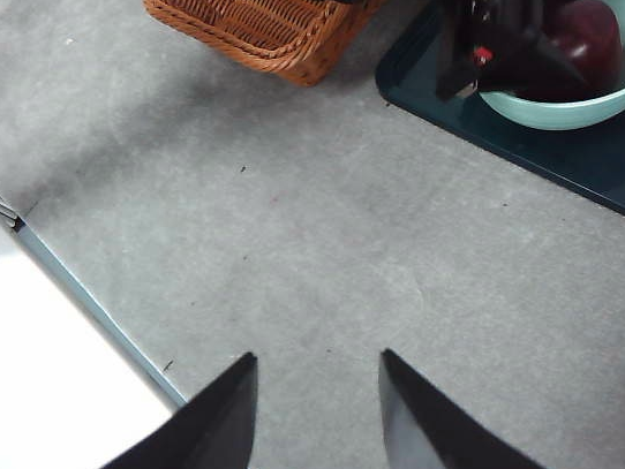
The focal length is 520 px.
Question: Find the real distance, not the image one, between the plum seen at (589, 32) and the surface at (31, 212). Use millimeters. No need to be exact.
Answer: Around 450 mm.

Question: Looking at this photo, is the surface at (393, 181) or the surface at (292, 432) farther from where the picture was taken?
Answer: The surface at (393, 181) is deeper.

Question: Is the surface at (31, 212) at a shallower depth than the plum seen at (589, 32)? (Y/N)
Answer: N

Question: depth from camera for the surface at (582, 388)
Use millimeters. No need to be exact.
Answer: Somewhere near 270 mm.

